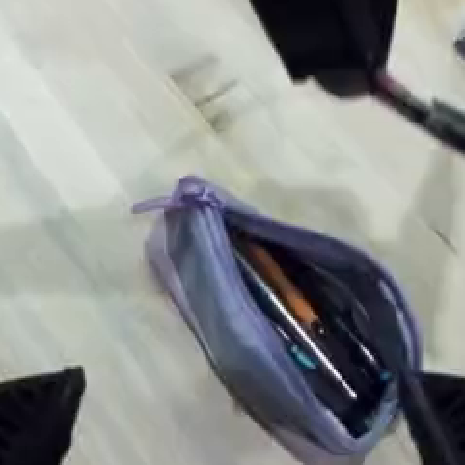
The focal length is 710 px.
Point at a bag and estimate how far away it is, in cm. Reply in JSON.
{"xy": [207, 215], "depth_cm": 45.1}
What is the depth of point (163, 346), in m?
0.503
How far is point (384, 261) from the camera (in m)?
0.539
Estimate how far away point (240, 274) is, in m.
0.450
